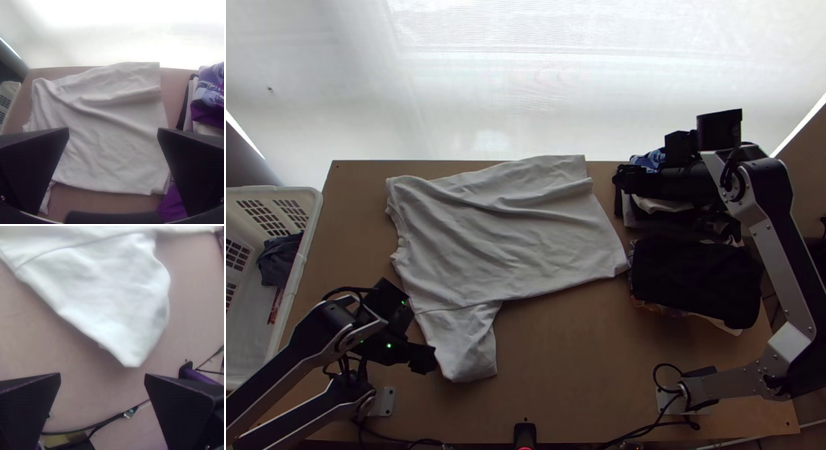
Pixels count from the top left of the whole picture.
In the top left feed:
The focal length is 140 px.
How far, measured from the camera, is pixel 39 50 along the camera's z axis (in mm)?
794

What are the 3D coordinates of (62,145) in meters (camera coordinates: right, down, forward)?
(-0.037, 0.026, 0.100)

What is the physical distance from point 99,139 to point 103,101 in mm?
127

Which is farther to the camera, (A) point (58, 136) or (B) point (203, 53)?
(B) point (203, 53)

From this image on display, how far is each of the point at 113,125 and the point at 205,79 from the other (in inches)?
11.17

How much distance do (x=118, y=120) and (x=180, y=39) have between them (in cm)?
36.8

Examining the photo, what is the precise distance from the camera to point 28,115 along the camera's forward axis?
1.996ft

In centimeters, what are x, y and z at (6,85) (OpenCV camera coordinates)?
(-85.9, -18.7, 90.5)

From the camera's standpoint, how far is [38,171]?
0.069 metres

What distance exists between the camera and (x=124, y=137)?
40.3 cm

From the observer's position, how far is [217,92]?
0.219 metres

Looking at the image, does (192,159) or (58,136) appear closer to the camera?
(192,159)

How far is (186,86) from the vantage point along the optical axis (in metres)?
0.386

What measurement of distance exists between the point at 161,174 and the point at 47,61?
97.1 centimetres

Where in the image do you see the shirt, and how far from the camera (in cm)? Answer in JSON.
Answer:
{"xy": [110, 145], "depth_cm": 41.0}

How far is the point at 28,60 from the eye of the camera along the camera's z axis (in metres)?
0.980

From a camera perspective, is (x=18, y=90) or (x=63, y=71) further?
(x=18, y=90)

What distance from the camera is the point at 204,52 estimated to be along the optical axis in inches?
17.02
